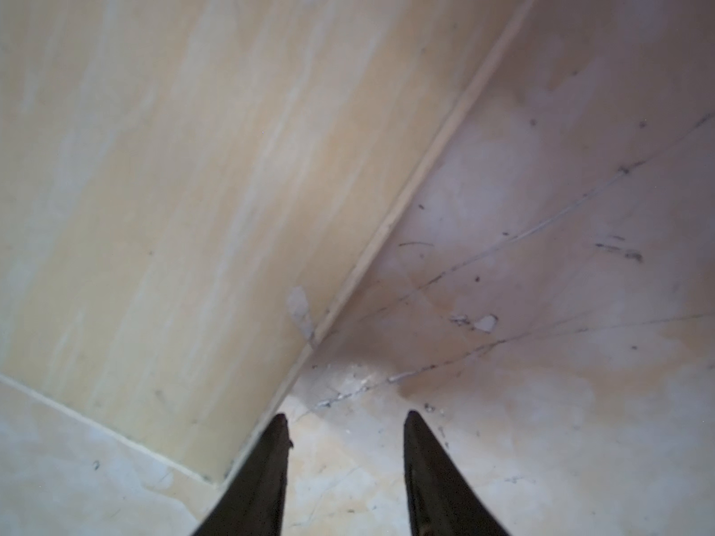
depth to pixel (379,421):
11.4 cm
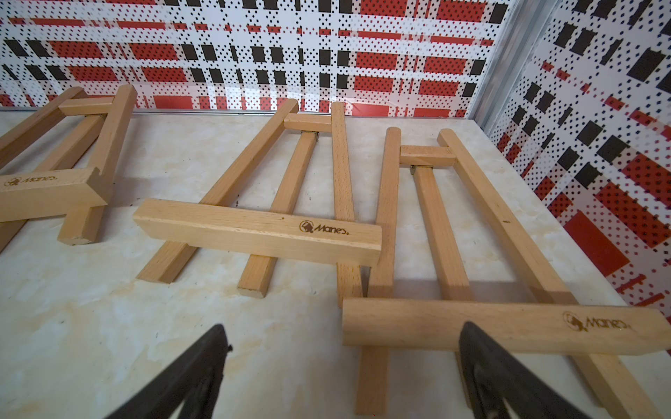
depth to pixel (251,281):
18.5 cm
